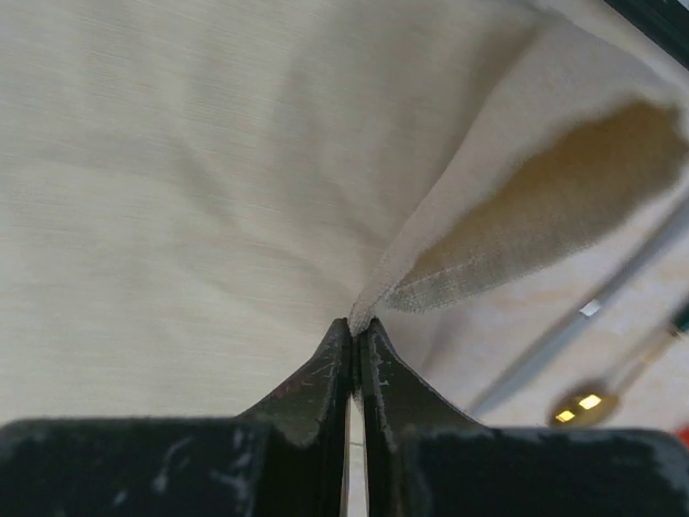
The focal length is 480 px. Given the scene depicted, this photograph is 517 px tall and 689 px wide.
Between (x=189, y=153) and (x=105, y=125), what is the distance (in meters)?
0.030

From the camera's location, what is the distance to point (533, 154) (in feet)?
0.700

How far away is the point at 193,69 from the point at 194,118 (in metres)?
0.017

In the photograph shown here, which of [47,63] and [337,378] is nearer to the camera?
[337,378]

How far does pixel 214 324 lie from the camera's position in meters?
0.225

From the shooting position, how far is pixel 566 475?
3.1 cm

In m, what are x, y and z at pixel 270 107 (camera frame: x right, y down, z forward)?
(-0.029, -0.059, 0.188)

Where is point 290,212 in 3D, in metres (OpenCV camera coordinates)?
(-0.023, -0.020, 0.208)

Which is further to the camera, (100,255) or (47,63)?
(100,255)

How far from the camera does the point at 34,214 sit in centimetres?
18.8

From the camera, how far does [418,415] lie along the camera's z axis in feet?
0.245

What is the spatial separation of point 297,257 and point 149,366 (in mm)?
87

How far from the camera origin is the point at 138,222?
19.7 cm

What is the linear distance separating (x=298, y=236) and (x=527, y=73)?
4.79 inches

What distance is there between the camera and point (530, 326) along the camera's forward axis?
10.49 inches

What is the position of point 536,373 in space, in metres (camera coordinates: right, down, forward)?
(0.117, 0.070, 0.283)

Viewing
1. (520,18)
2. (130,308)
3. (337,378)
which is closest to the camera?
(337,378)

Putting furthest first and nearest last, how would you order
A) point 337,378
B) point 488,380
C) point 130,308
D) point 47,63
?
point 488,380 → point 130,308 → point 47,63 → point 337,378

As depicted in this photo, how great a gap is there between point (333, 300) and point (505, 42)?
13.7 centimetres

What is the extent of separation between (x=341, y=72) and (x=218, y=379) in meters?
0.155

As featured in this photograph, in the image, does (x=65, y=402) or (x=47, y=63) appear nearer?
(x=47, y=63)

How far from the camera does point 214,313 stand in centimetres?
22.3

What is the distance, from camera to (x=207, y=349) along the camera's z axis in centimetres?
23.0
